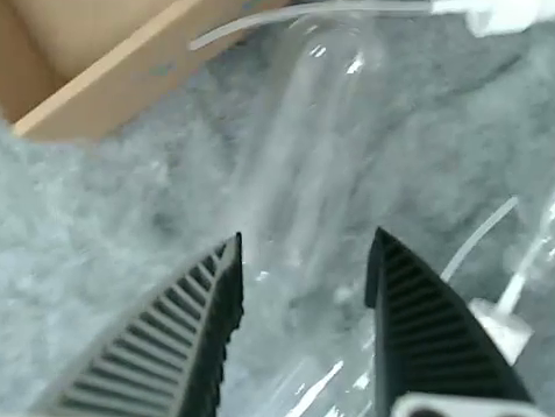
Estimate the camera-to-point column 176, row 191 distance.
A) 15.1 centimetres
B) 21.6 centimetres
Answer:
B
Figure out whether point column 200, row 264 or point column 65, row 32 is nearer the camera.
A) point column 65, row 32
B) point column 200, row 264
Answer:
B
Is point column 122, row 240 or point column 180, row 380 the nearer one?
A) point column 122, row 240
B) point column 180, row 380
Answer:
B
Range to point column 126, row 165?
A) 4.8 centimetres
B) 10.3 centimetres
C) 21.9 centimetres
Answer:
C
